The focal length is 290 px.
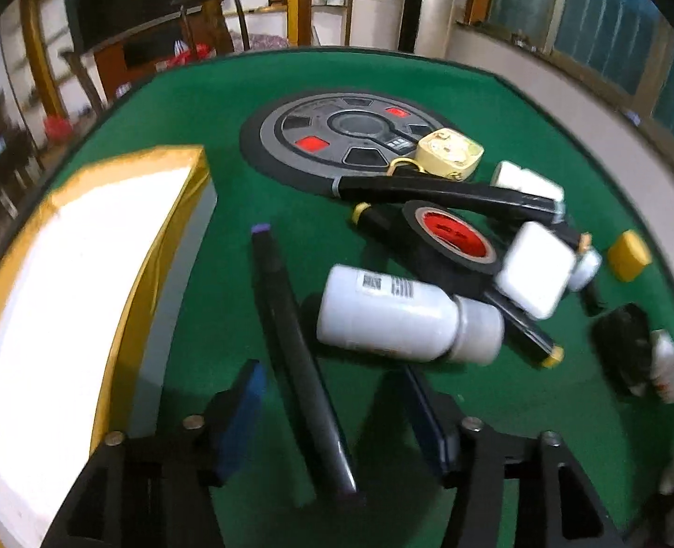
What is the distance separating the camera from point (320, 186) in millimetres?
205

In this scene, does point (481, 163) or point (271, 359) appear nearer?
point (271, 359)

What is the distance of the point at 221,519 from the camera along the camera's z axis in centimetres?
8.6

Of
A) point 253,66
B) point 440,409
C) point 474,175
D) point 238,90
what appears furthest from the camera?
point 253,66

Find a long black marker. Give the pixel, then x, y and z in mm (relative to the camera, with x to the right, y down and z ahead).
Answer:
(297, 356), at (-17, 35, 119)

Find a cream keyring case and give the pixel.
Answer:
(449,155)

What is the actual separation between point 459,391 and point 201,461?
0.12 meters

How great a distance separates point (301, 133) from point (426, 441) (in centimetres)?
26.2

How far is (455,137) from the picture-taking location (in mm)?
231

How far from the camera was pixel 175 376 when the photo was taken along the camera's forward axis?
12.3 centimetres

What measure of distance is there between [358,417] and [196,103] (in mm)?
416

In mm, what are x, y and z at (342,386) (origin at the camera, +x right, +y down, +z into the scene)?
(3, 53, 128)

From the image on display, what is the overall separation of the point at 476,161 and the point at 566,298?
5.37 inches

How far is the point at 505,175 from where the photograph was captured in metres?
0.19

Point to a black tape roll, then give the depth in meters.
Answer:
[451, 237], 0.148 meters

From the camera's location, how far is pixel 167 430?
4.21 inches

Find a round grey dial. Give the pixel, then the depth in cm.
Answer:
(337, 141), 24.4 cm

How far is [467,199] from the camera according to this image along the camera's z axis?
157 millimetres

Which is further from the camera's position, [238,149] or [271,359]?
[238,149]

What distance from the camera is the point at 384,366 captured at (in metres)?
0.14

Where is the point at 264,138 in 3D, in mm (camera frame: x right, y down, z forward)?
(-68, -130, 246)

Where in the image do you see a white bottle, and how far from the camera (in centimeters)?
[407,316], 11.2 centimeters
